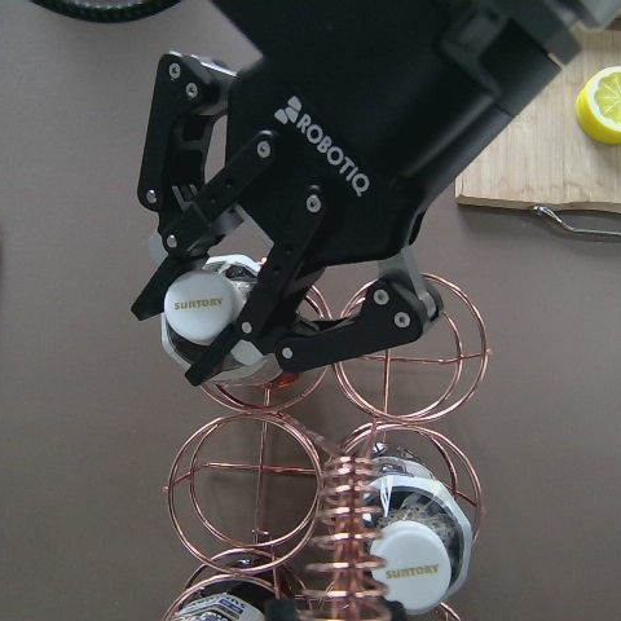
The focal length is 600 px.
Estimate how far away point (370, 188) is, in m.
0.186
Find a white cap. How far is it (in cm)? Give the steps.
Location: (415, 575)
Opposite edges: (383, 582), (444, 546)
Apparent span = √((444 − 383)² + (582 − 546)²) = 71 px
Physical span ≈ 3.3 cm
Depth = focal length × physical span / apparent span = 600 × 3.3 / 71 = 27.9 cm
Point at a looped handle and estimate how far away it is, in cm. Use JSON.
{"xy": [542, 210], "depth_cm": 48.8}
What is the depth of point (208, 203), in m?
0.215
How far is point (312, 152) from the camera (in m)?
0.191
